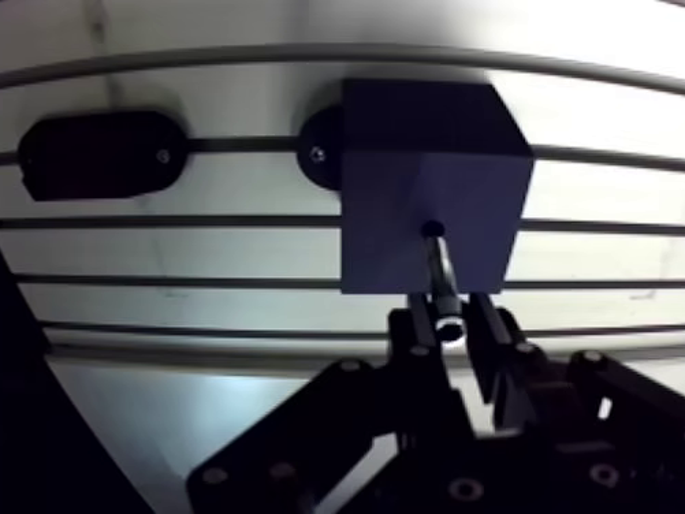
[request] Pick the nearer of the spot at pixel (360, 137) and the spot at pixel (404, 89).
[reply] the spot at pixel (360, 137)
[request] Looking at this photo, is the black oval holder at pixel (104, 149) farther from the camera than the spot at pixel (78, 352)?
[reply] no
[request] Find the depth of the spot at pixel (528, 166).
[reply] 191 millimetres
